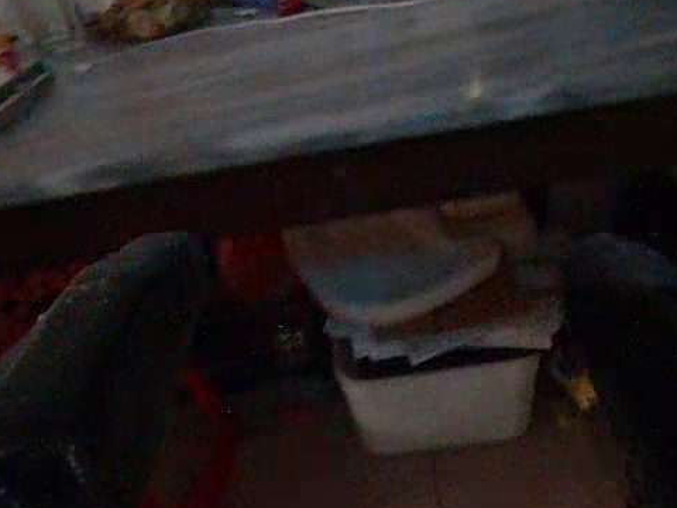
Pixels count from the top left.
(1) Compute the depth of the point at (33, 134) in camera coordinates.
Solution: I'd estimate 44.2 centimetres.
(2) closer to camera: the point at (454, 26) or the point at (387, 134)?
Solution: The point at (387, 134) is the nearer one.
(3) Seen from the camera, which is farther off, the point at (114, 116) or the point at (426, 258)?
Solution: Looks like the point at (426, 258).
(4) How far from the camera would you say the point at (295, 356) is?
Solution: I'd estimate 102.0 centimetres.
